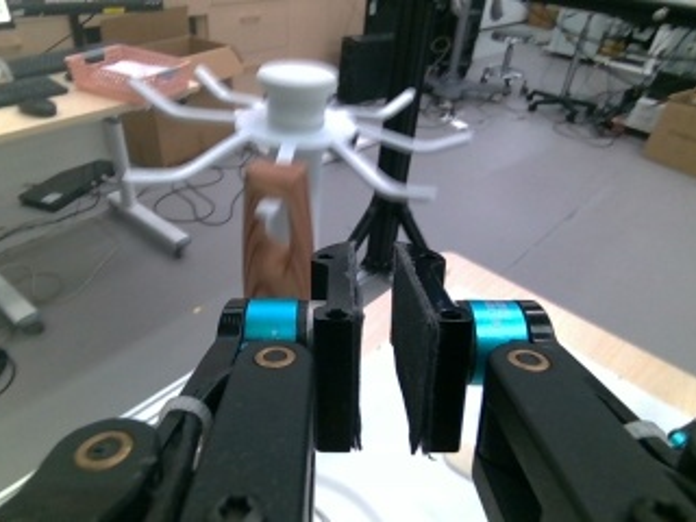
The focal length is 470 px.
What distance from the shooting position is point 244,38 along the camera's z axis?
106.87 inches

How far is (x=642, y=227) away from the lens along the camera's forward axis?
224.5 centimetres

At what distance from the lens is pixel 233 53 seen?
89.92 inches

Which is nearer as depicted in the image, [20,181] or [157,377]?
[157,377]

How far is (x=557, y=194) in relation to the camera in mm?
2444

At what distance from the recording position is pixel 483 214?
7.319 ft

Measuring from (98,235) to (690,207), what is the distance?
2.794 m

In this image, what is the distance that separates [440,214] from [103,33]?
5.534 ft

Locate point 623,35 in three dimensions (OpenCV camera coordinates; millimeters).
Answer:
(2037, -1671, 3558)

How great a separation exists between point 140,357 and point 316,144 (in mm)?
1416

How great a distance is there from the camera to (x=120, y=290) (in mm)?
1605

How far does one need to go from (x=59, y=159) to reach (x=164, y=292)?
24.47 inches

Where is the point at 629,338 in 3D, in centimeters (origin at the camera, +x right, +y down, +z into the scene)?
(96.0, 26.4, 164.5)

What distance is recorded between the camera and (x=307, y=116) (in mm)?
149

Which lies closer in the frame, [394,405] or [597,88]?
[394,405]

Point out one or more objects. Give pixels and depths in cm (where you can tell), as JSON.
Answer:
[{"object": "white rack", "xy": [296, 103], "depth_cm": 14.5}, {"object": "wooden-handled whisk", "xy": [279, 233]}]

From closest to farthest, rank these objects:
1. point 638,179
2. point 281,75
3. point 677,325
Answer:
point 281,75 → point 677,325 → point 638,179

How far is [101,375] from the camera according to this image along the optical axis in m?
1.323
